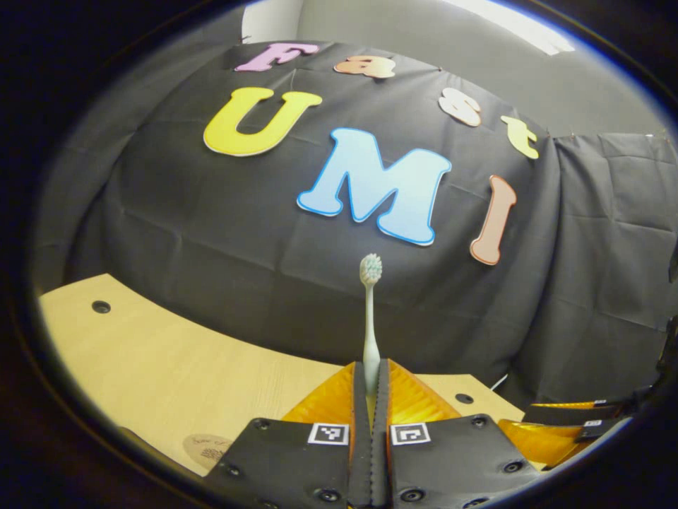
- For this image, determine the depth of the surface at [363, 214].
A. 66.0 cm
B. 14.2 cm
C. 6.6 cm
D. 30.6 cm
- A
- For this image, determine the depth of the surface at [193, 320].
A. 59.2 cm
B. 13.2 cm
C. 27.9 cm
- A
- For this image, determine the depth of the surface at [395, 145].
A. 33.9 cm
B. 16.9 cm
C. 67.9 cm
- C
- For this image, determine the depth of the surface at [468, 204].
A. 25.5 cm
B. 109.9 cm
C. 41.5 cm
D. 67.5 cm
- D
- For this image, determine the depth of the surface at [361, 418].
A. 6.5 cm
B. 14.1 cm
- A
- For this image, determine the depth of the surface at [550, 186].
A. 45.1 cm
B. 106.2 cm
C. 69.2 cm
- C
